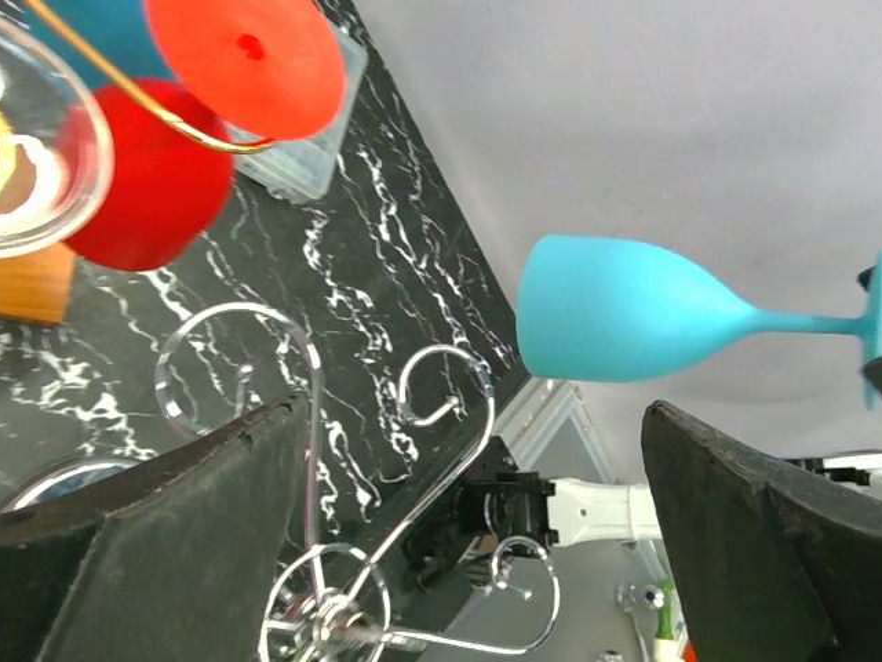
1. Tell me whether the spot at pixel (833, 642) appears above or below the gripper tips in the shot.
Below.
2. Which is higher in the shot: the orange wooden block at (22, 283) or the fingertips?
The orange wooden block at (22, 283).
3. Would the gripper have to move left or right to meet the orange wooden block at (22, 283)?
Left.
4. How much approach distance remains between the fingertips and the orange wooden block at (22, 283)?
217 mm.
